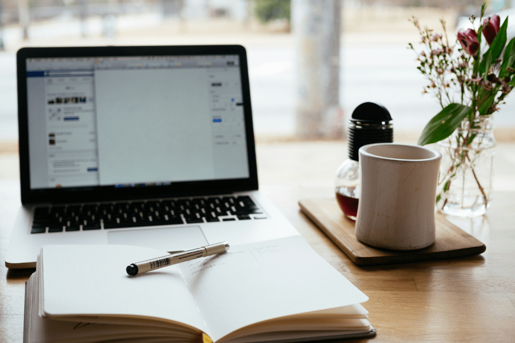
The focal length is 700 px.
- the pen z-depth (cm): 67
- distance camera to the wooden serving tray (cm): 73
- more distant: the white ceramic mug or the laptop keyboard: laptop keyboard
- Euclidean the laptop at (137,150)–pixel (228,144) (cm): 12
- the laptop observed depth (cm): 89
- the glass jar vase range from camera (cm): 86
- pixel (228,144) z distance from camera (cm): 91
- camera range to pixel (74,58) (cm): 88
